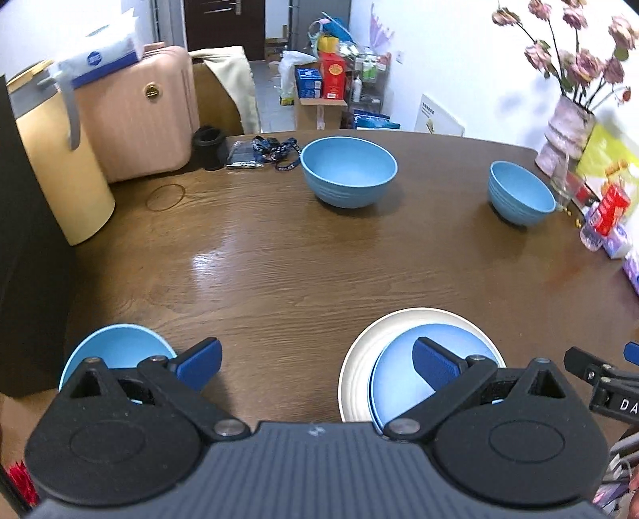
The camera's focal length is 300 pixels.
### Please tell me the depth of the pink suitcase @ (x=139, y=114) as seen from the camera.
0.414m.

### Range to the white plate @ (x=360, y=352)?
0.309m.

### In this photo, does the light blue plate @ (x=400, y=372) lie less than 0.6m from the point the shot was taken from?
Yep.

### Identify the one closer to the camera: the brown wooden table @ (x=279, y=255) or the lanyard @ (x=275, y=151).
The brown wooden table.

